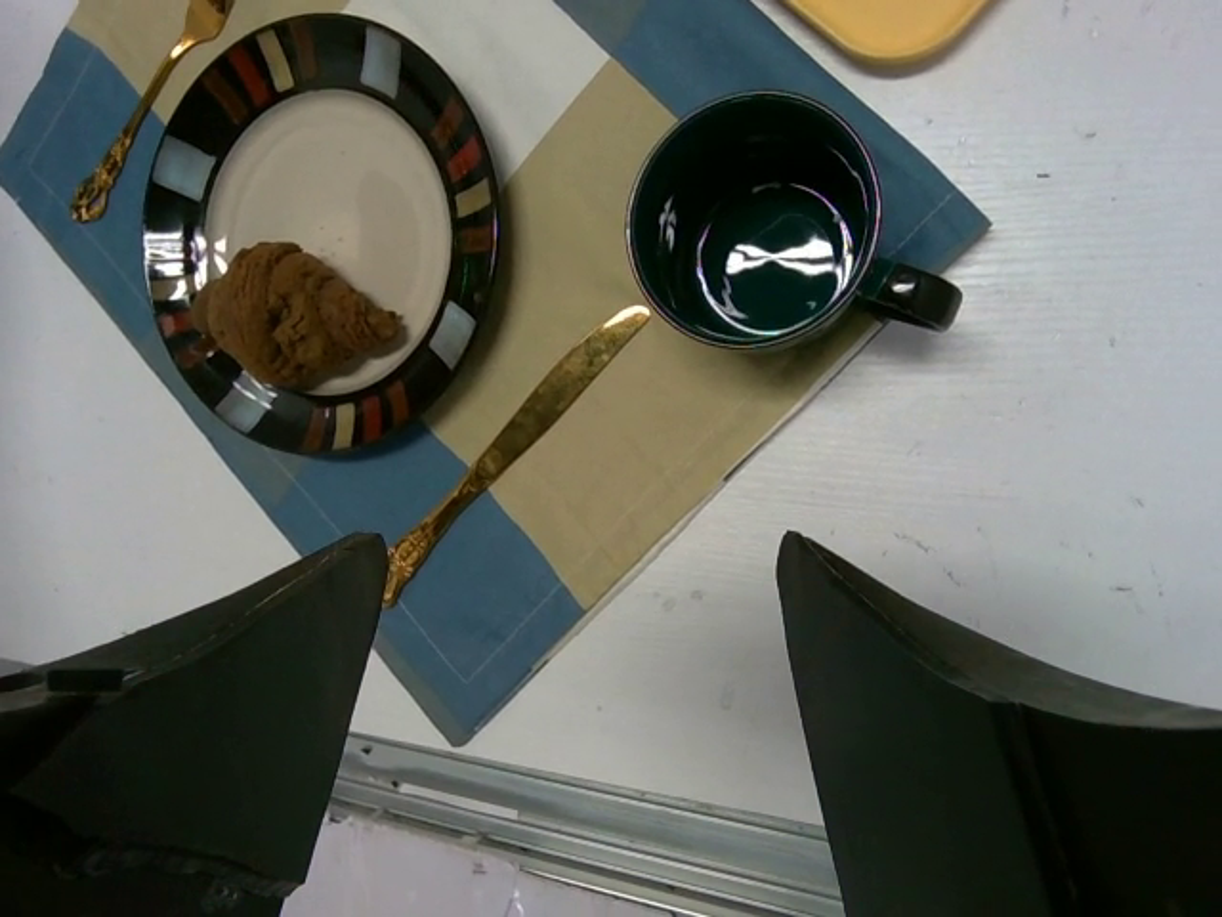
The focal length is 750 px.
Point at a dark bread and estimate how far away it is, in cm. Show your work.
Position in the image: (287, 316)
Opposite edges: (257, 379), (334, 270)
Size in the image = sqrt((334 - 257)^2 + (379 - 270)^2) = 133 px
True size ≈ 6.9 cm
Depth = focal length * true size / size in the image = 750 * 6.9 / 133 = 38.9 cm
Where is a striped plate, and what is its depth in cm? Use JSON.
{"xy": [459, 191], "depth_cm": 36.5}
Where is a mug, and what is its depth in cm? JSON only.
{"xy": [753, 220], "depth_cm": 33.1}
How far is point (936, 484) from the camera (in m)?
0.33
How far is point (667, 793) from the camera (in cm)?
38.2
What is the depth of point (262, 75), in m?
0.39
